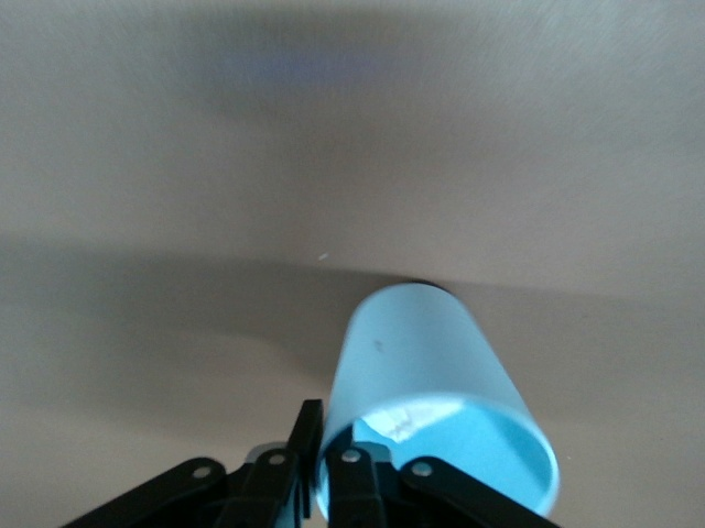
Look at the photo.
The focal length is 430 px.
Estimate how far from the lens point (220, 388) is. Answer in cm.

24.4 cm.

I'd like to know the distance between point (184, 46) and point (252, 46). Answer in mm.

26 mm.

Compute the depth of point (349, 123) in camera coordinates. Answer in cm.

16.3 cm.

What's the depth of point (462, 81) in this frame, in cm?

15.1 cm.

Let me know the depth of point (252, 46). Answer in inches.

6.0 in.

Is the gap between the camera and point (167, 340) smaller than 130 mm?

Nope.

